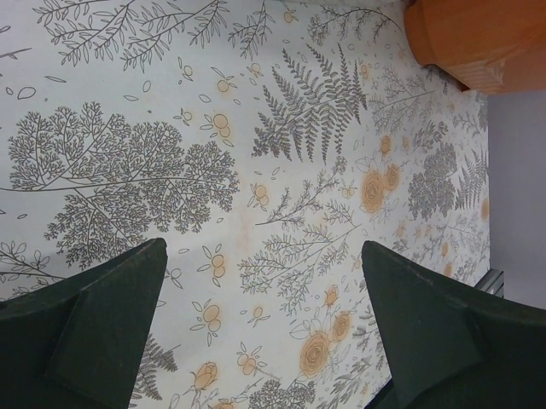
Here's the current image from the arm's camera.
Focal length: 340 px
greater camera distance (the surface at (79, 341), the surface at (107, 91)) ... the surface at (107, 91)
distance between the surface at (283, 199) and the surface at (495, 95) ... 528 millimetres
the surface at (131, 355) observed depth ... 114 millimetres
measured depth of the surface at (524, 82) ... 405 millimetres
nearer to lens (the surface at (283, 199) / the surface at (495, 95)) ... the surface at (283, 199)
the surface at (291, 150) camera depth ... 272 millimetres
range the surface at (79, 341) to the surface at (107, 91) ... 143 millimetres
